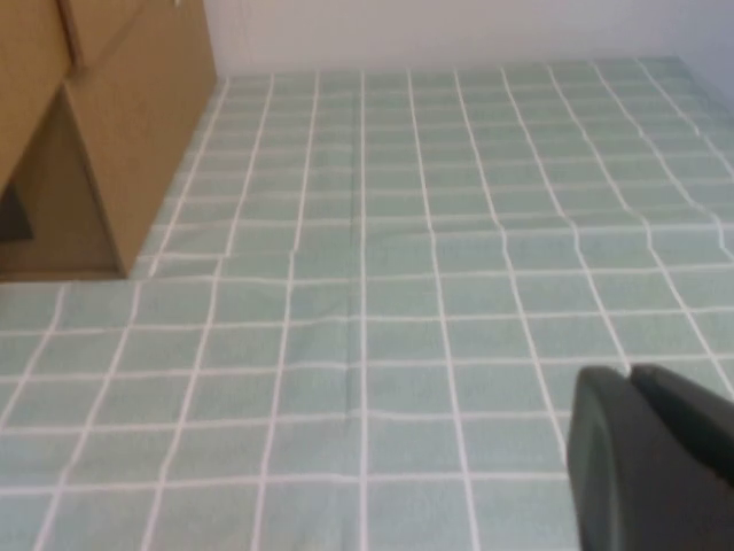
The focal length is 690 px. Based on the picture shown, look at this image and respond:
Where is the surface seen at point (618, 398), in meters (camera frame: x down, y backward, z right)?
(0.016, -0.098, 0.037)

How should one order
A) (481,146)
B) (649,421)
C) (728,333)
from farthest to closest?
1. (481,146)
2. (728,333)
3. (649,421)

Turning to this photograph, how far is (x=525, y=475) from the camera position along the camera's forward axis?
0.317m

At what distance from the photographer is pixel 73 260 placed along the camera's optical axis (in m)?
0.450

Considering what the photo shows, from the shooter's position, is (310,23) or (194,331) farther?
(310,23)

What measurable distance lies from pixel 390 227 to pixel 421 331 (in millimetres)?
113

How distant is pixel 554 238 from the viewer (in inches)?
18.47

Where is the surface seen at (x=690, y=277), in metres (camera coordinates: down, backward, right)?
(-0.004, -0.428, 0.204)

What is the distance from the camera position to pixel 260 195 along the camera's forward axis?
1.760ft

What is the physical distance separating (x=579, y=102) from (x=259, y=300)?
37.6cm

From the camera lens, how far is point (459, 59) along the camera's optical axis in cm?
72.7

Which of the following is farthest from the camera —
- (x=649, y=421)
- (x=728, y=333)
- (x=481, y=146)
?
(x=481, y=146)

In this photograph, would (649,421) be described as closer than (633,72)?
Yes

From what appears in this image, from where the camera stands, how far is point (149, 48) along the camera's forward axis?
497 mm

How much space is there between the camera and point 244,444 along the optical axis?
0.341 meters

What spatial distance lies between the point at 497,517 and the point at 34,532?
20.3 centimetres

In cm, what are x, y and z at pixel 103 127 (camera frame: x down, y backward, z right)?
(-9.3, -41.6, -15.1)

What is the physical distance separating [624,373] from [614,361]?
0.012m

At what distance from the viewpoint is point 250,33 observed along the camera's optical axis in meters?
0.706

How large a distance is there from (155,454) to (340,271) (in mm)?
169

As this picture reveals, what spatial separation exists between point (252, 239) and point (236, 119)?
20.6 cm

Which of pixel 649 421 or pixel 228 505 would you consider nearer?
pixel 649 421

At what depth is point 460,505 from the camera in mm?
307
